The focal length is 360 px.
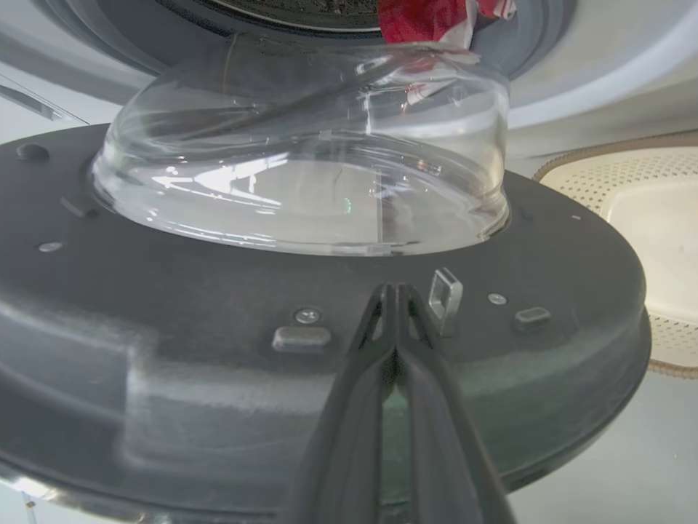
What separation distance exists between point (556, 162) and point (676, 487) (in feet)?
1.461

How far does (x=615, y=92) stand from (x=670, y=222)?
0.879 ft

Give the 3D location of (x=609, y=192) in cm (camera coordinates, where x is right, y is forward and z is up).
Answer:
(35.6, 46.8, 9.6)

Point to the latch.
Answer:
(445,287)

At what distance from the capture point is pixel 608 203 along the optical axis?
0.483 meters

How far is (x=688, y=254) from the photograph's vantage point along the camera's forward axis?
1.360ft

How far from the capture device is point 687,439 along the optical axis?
0.389 meters

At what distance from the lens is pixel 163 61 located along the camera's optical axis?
28.0 centimetres

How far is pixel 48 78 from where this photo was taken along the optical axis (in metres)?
0.275

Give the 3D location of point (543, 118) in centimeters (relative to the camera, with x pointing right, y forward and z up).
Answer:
(20.4, 37.1, 15.1)

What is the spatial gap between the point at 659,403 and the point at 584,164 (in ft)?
1.094

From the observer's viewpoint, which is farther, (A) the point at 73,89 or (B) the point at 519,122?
(B) the point at 519,122

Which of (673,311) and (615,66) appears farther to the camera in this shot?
(673,311)

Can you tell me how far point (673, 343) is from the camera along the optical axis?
401 millimetres

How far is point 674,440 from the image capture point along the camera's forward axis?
1.324 feet

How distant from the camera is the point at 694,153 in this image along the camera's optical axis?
32.7 cm

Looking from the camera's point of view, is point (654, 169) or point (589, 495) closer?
point (654, 169)

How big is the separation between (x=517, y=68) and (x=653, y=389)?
17.85 inches
